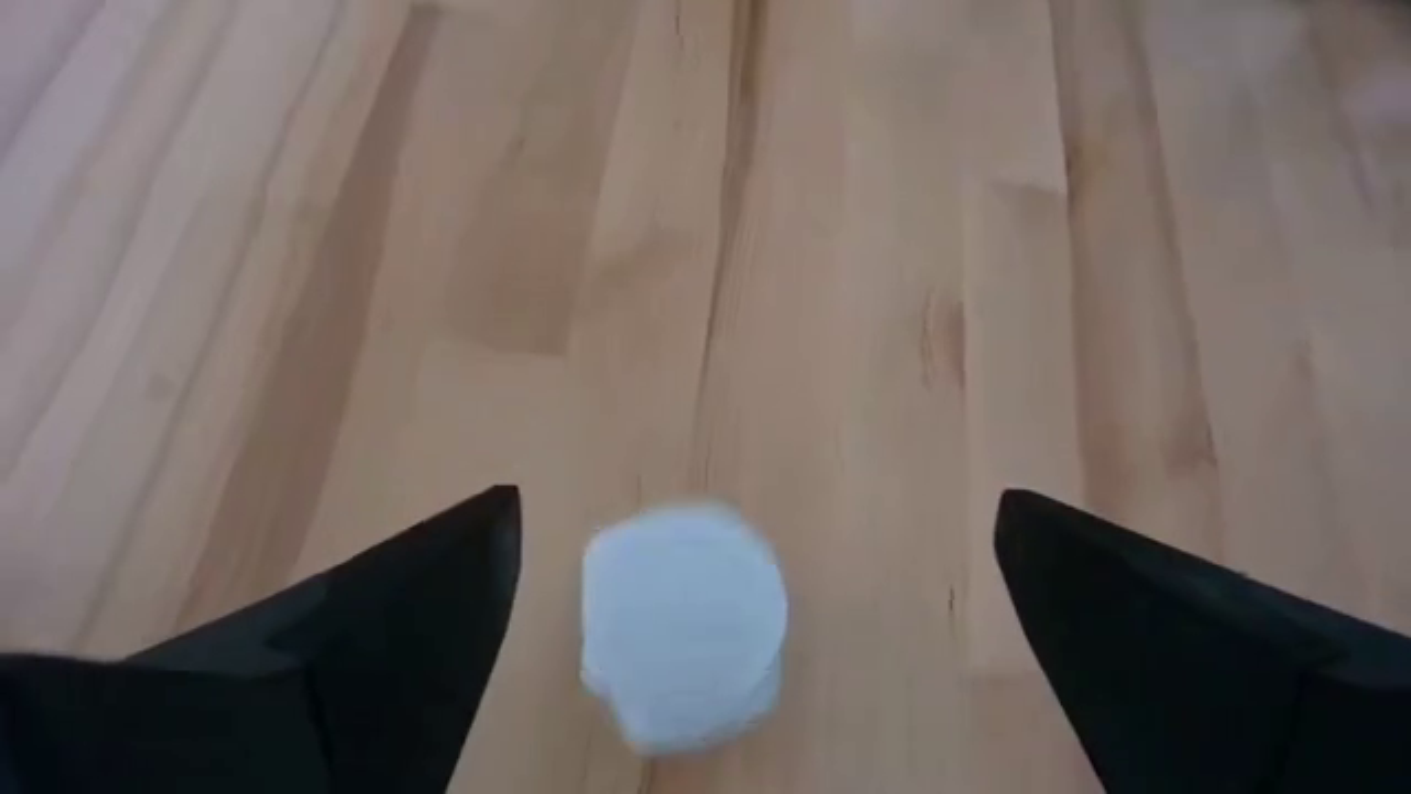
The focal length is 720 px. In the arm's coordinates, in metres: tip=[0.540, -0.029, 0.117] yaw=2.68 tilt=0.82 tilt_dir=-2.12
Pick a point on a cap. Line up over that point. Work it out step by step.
Cap: pixel (686, 658)
Where the gripper would land: (749, 574)
Offset right in the picture ≈ -0.012 m
Offset up in the picture ≈ -0.015 m
Picture right, in the arm's axes = (cos(yaw), sin(yaw)) = (cos(2.68), sin(2.68)) = (-0.895, 0.445)
Picture up, in the arm's axes = (-sin(yaw), cos(yaw)) = (-0.445, -0.895)
Move = offset right × picture right + offset up × picture up = -0.012 × (-0.895, 0.445) + (-0.015) × (-0.445, -0.895) = (0.017, 0.008) m
Target = tip + move = (0.540, -0.029) + (0.017, 0.008) = (0.557, -0.021) m
Distance to move = √(0.017² + 0.008²) = 0.019 m
Lined up before moving (within 0.02 m)? 0.019 < 0.02, so yes
